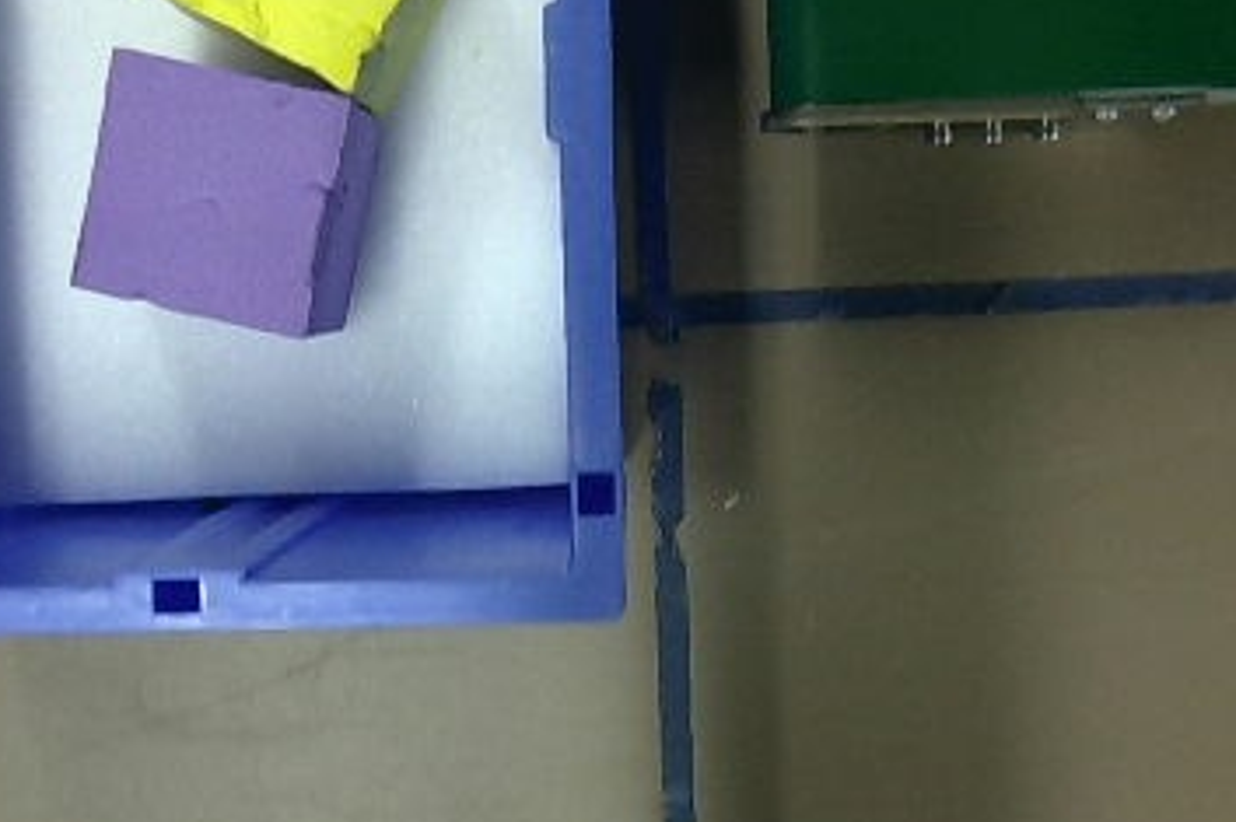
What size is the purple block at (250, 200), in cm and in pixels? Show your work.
Real span ≈ 6.6 cm
Edge pixels: (96, 169), (363, 224)
Span in the image = √((363 - 96)² + (224 - 169)²) = 273 px
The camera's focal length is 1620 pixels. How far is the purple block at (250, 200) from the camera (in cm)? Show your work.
Depth = focal length × real span / span in the image = 1620 × 6.6 / 273 = 39.2 cm
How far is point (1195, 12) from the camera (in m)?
0.362
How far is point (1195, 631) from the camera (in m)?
0.485
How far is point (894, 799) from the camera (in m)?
0.489
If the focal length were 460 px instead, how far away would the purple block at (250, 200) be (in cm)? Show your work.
Depth = focal length × real span / span in the image = 460 × 6.6 / 273 = 11.1 cm
